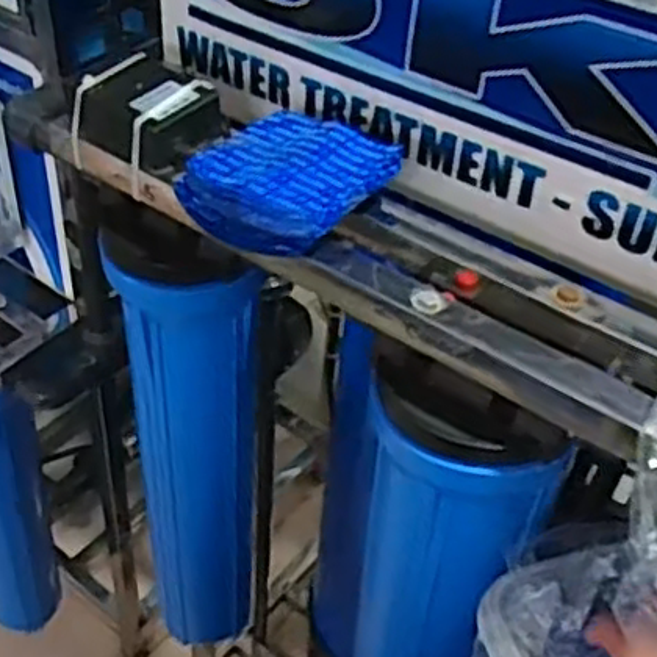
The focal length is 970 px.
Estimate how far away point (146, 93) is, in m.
0.64
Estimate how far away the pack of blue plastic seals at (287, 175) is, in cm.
60.2
